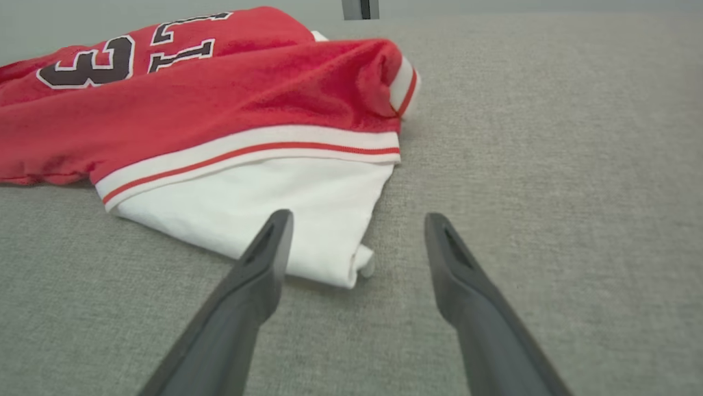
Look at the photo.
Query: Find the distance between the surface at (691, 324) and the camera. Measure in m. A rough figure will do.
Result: Depth: 0.11 m.
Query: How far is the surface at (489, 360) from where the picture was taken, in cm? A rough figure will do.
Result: Looks like 6 cm.
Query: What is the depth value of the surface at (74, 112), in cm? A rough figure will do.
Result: The camera is 19 cm from the surface at (74, 112).
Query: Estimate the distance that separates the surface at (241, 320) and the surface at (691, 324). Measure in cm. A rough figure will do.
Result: Just about 15 cm.
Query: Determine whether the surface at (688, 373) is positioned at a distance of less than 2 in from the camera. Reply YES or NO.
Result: NO
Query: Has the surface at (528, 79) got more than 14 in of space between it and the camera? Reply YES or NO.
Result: NO
